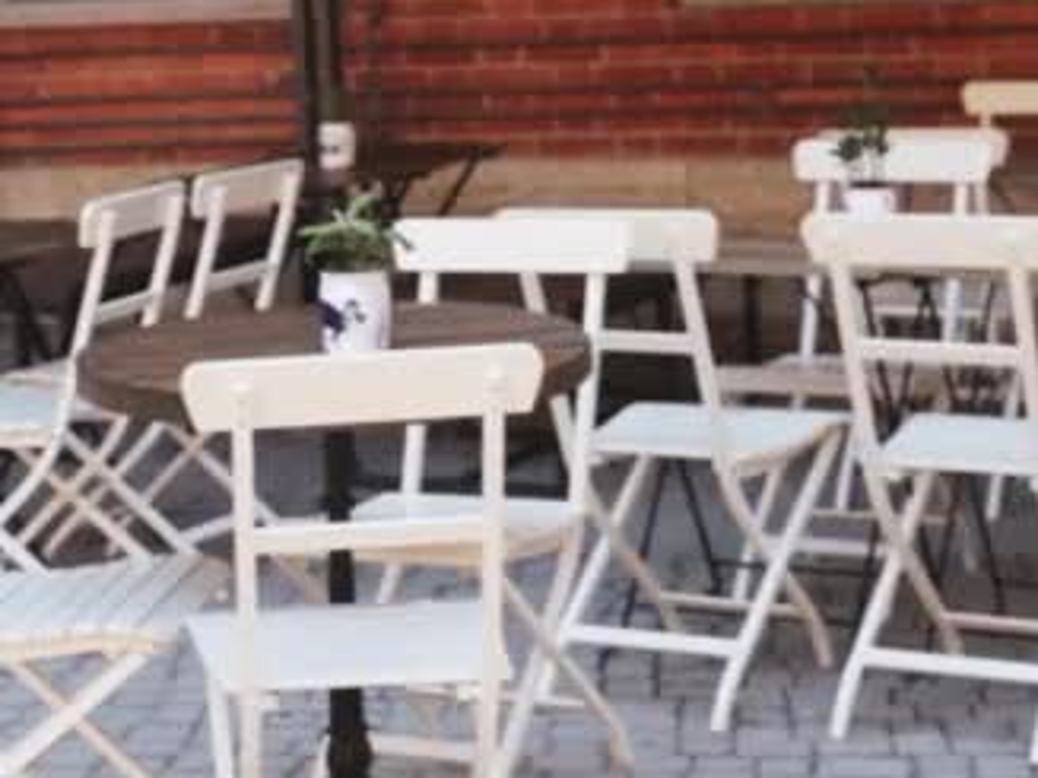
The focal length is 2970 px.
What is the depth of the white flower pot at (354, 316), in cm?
482.0
